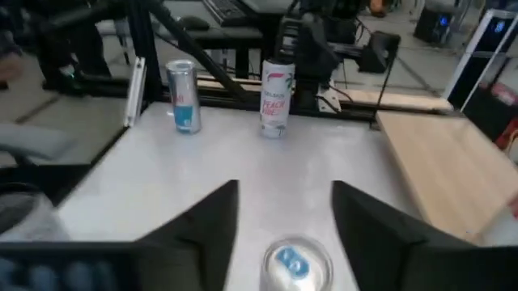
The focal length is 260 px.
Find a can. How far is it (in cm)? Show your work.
Pixel: (180, 69)
Edges: (179, 59), (191, 133)
Apparent size = √((191 - 179)² + (133 - 59)²) = 75 px
Actual size ≈ 15.0 cm
Depth = focal length × actual size / apparent size = 260 × 15.0 / 75 = 52.0 cm
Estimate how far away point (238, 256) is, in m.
0.343
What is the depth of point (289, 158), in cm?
51.9
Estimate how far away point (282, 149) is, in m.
0.540
